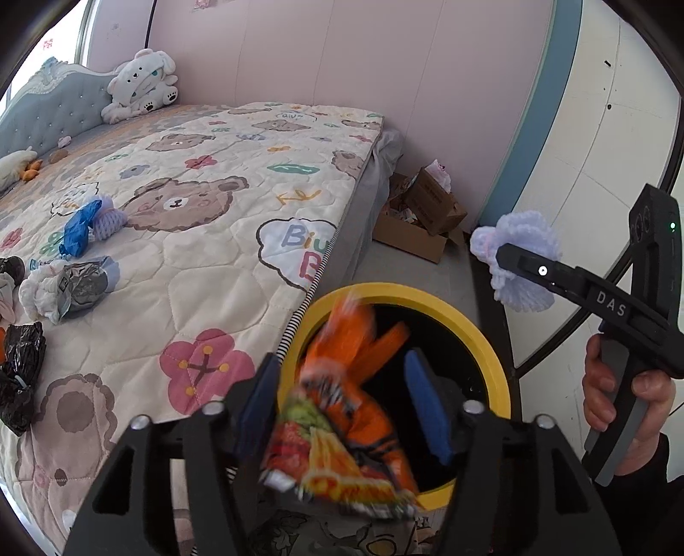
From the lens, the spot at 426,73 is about 102.4 cm away.
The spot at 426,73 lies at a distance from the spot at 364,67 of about 36.0 cm.
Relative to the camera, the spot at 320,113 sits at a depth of 121.1 cm.
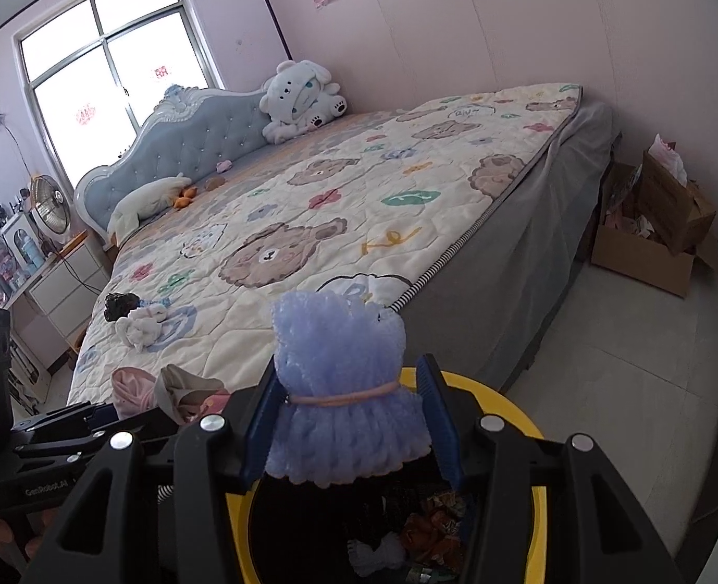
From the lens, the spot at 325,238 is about 50.5 cm away.
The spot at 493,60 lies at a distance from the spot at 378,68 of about 82.7 cm.
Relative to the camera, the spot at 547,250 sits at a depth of 54.7 cm.
